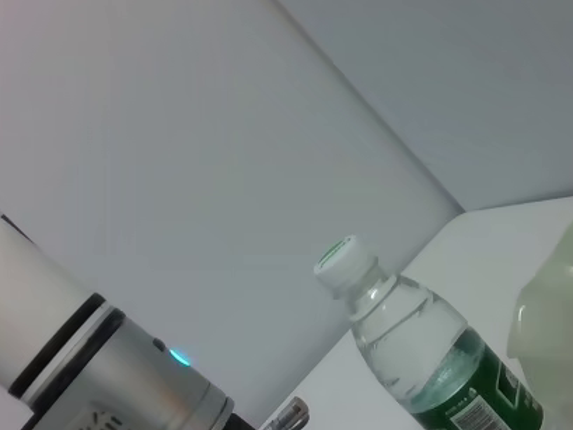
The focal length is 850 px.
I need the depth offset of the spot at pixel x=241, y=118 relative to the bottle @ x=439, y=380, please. 458 mm
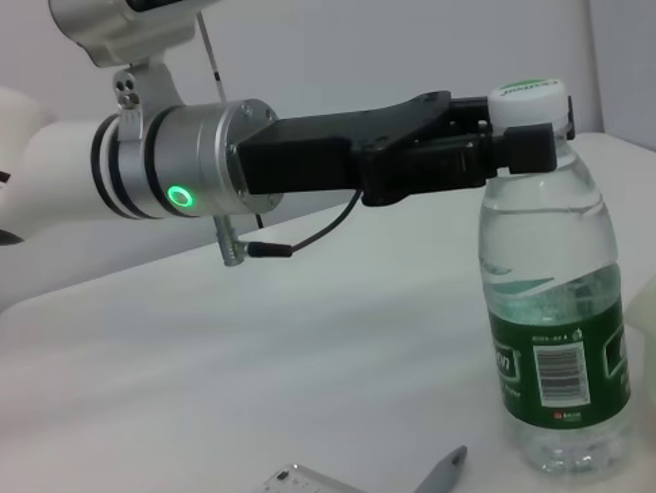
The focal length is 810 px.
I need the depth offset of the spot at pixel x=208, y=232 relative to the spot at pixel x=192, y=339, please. 195 mm
